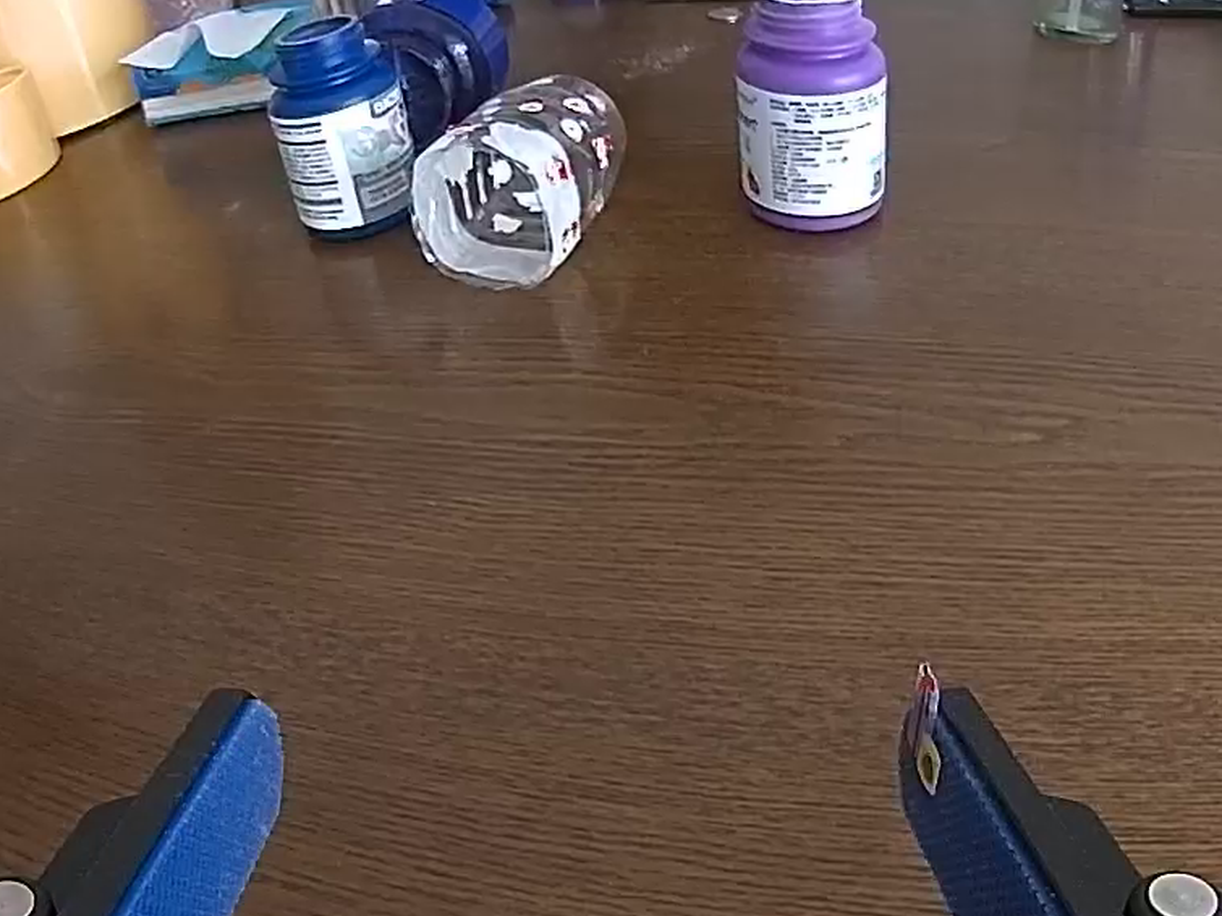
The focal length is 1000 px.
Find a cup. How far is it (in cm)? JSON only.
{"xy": [520, 177], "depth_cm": 38.2}
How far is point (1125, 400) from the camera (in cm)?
31.0
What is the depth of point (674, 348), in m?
0.368
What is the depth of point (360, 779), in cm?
24.5
